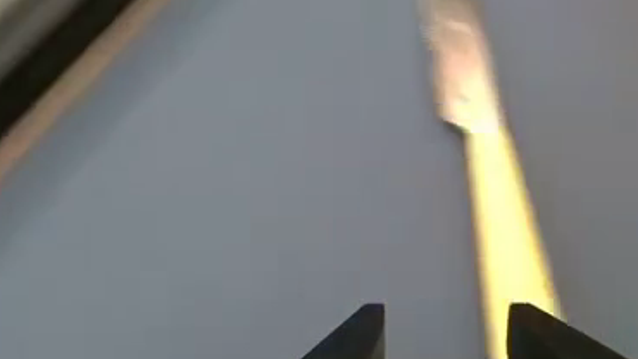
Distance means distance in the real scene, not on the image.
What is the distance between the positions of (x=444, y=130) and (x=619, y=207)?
0.06 metres

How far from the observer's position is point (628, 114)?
0.17 metres

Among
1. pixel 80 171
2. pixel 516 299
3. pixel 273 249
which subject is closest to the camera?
pixel 516 299

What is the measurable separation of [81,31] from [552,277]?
0.17 metres

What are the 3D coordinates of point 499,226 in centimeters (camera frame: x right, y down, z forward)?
(5.2, 1.4, 15.5)

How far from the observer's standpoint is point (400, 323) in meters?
0.15

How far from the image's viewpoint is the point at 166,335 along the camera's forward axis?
16.0 centimetres

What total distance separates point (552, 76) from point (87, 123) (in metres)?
0.15

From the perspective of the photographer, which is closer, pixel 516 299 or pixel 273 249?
pixel 516 299

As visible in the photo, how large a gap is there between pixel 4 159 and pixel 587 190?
0.597ft

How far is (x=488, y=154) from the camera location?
16.5 centimetres

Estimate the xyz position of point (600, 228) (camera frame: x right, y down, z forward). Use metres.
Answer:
(0.082, 0.014, 0.153)

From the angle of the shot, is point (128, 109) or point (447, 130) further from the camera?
point (128, 109)

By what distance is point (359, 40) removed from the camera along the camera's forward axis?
7.66 inches

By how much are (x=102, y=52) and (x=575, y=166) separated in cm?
16.1

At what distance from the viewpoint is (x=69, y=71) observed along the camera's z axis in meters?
0.20

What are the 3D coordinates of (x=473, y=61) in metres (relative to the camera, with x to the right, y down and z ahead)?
(0.051, -0.038, 0.181)

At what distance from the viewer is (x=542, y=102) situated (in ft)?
0.57

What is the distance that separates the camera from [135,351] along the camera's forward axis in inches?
6.27

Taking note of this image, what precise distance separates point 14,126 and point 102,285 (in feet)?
0.20

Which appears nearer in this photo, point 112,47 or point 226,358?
point 226,358

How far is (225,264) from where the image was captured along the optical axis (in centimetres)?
16.7

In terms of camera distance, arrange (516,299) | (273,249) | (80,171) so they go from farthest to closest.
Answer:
(80,171) → (273,249) → (516,299)
